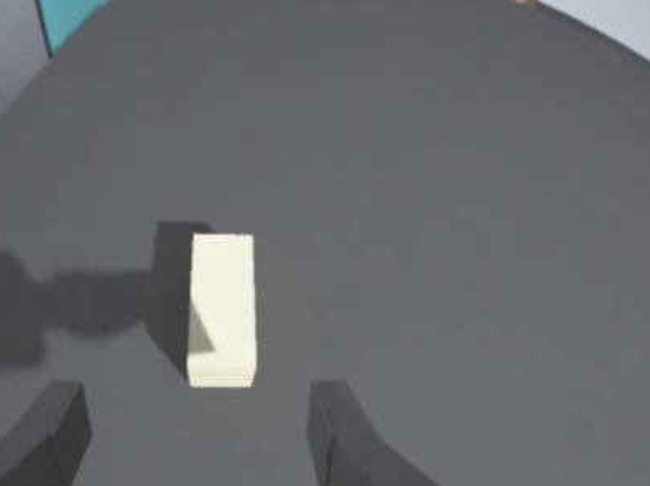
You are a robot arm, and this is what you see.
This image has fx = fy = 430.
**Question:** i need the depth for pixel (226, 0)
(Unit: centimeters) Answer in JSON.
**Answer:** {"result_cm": 41.4}

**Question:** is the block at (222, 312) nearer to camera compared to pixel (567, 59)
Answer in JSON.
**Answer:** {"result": true}

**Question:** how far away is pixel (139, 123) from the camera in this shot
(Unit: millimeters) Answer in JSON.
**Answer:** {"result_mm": 277}

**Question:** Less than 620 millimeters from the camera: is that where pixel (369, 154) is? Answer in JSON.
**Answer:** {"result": true}

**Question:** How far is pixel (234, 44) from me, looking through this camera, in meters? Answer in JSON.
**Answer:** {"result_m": 0.358}

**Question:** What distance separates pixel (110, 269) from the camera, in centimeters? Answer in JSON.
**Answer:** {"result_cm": 20.9}

